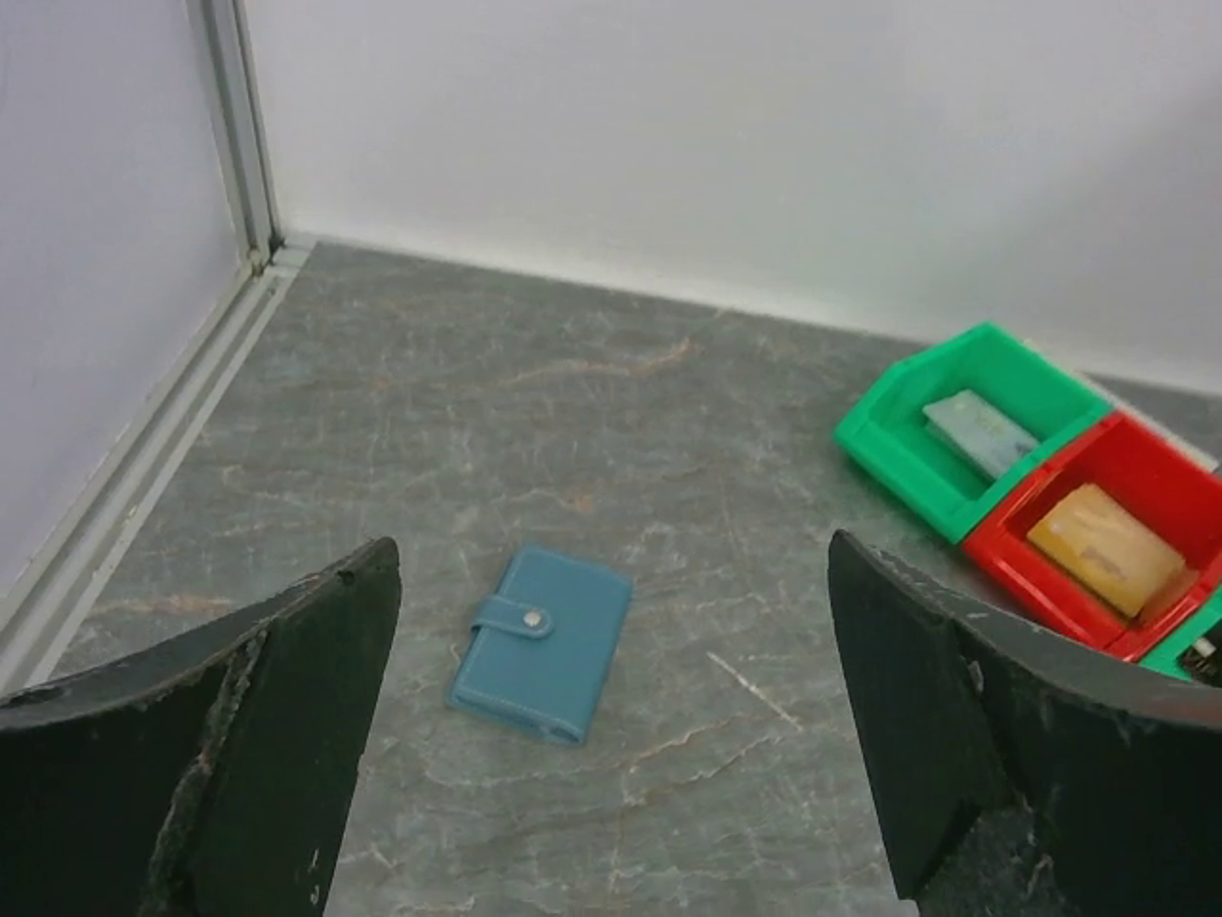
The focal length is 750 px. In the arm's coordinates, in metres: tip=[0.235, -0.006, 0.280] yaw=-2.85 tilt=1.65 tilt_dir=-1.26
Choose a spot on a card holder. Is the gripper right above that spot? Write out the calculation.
Card holder: at (545, 640)
Where the gripper would land: below the picture
Gap right in the picture ≈ 0.003 m
Gap up in the picture ≈ 0.133 m
Picture right, in the arm's axes = (cos(yaw), sin(yaw)) = (cos(-2.85), sin(-2.85)) = (-0.958, -0.287)
Picture up, in the arm's axes = (-sin(yaw), cos(yaw)) = (0.287, -0.958)
Move = gap right * picture right + gap up * picture up = 0.003 * (-0.958, -0.287) + 0.133 * (0.287, -0.958) = (0.035, -0.128) m
Target = tip + move = (0.235, -0.006) + (0.035, -0.128) = (0.270, -0.134) m
Distance to move = sqrt(0.035^2 + (-0.128)^2) = 0.133 m
Lined up (within 0.02 m)? 0.133 >= 0.02, so no
